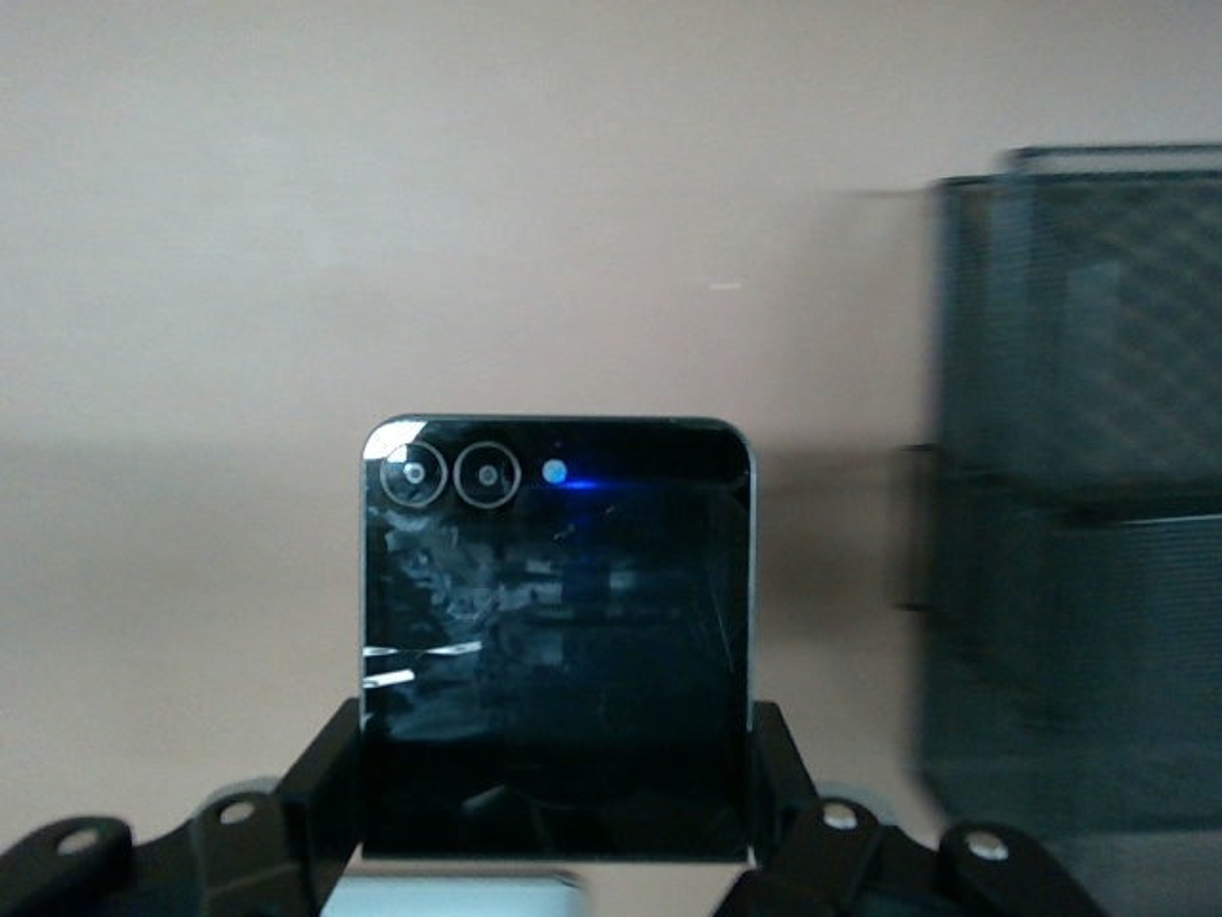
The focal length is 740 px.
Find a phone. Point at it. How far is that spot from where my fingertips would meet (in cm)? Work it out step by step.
Where the fingertips would meet: at (567, 730), depth ≈ 16.4 cm
Phone: at (562, 562), depth ≈ 13.8 cm
Ahead = object depth − fingertip depth = 13.8 − 16.4 = -2.6 cm
Right of the fingertips ≈ 0.1 cm
Down from the fingertips ≈ -4.1 cm
Total distance = √(ahead² + right² + down²) = √((-2.6)² + 0.1² + (-4.1)²) = 4.9 cm
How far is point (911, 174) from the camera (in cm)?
36.6
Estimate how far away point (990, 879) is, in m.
0.095
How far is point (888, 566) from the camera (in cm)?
40.0
